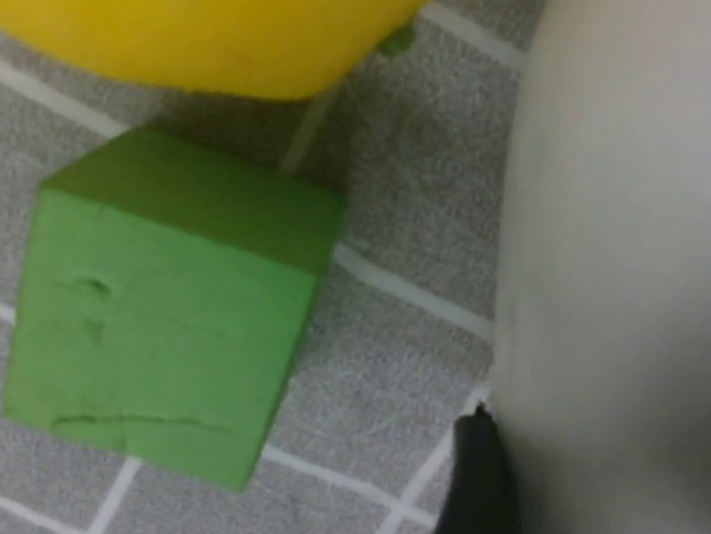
Prompt: What's the z-distance of the lemon at (177, 15) from the camera (millimeters)?
Response: 75

Prompt: I want to know how far the surface at (417, 18) is from the camera. Answer in millimeters.
Response: 120

Prompt: How far into the scene is the surface at (382, 412), counting from the camera (millimeters)?
Response: 144

Prompt: Need depth of the surface at (301, 234) from the camera. Answer in millimeters.
Response: 108

Prompt: For this image, determine the depth of the surface at (235, 338). Answer in millimeters.
Response: 103

